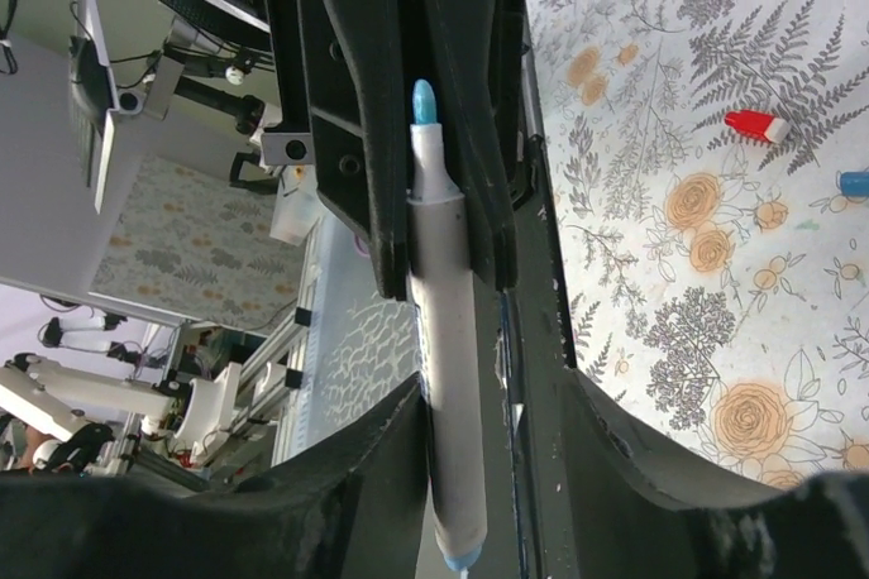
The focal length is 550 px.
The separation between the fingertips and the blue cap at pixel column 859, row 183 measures 22.9 centimeters.
